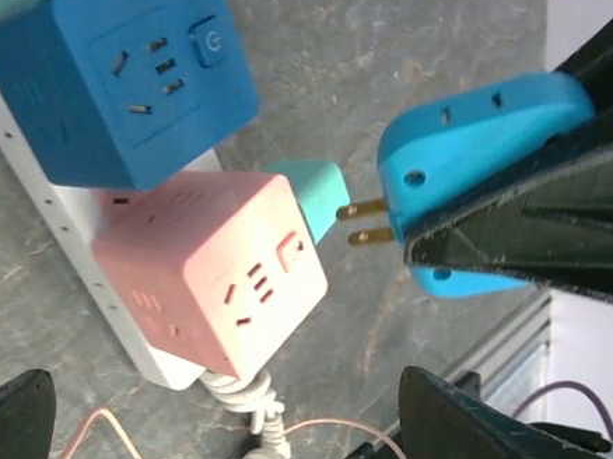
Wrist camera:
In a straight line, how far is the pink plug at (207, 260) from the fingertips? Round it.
7 centimetres
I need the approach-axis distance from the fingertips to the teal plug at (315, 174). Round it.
13 centimetres
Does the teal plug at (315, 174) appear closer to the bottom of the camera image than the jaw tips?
no
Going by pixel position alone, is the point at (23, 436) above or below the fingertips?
below
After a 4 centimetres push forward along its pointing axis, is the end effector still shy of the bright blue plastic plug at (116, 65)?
yes
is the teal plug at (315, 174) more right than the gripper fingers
yes
